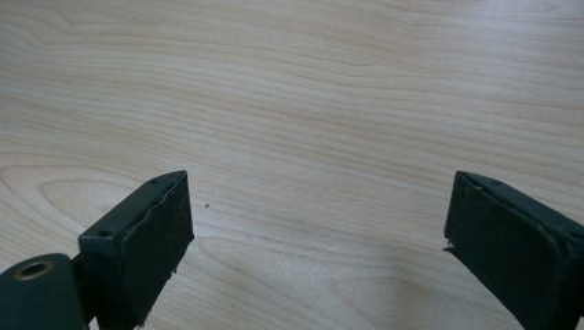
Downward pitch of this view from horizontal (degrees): 58
